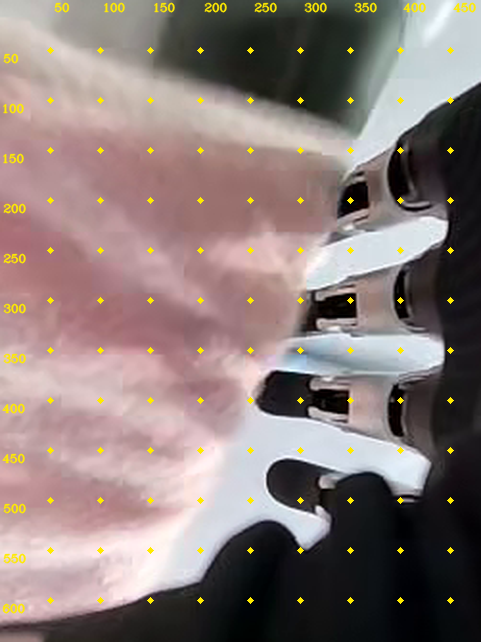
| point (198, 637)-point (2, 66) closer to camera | point (198, 637) |
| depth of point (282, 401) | 20.3 centimeters |
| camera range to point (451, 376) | 9.5 centimeters |
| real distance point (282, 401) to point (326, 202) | 6.7 centimeters |
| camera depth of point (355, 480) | 7.0 centimeters |
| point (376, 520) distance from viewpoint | 6.1 centimeters |
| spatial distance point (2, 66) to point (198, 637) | 14.5 centimeters |
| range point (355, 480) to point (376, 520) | 1.0 centimeters |
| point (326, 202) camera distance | 17.4 centimeters |
